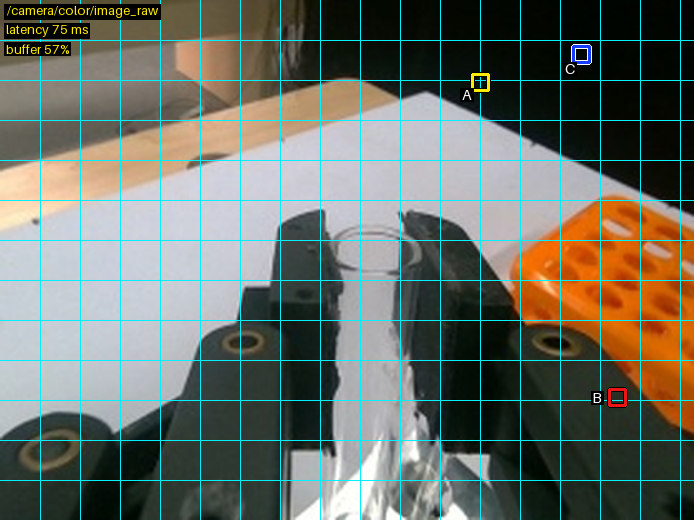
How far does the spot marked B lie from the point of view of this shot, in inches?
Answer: Roughly 2.5 inches.
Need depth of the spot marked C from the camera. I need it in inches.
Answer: Roughly 41.1 inches.
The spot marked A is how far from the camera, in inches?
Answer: Roughly 48.2 inches.
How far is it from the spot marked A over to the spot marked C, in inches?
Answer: Roughly 9.0 inches.
